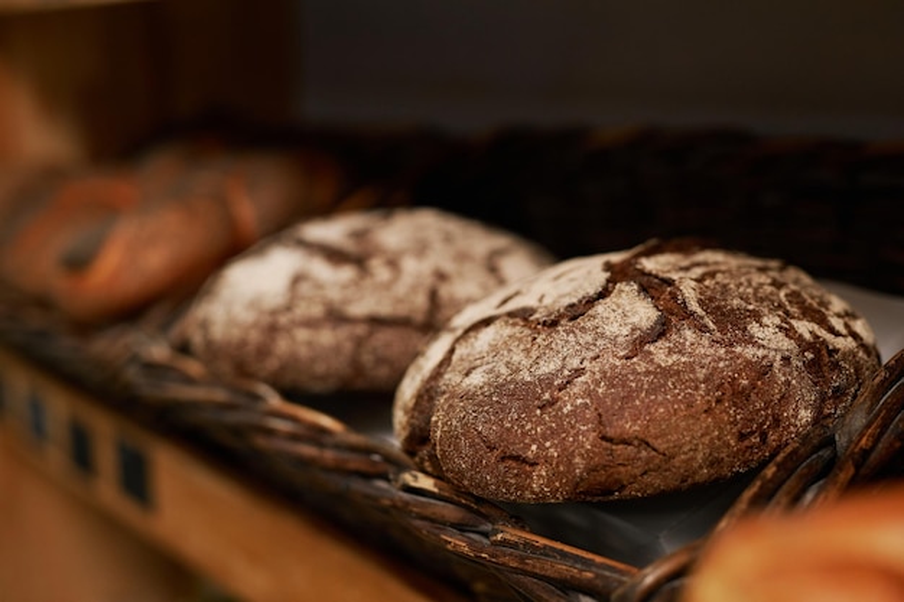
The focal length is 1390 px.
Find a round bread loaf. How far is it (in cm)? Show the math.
Position in the image: (628, 376)
Opposite edges: (394, 419), (871, 332)
Span in the image = sqrt((871 - 394)**2 + (419 - 332)**2) = 485 px
Physical span ~ 22.0 cm
Depth = focal length * physical span / span in the image = 1390 * 22.0 / 485 = 63.1 cm
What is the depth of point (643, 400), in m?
0.608
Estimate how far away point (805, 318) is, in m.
0.651
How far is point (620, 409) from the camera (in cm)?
60.9
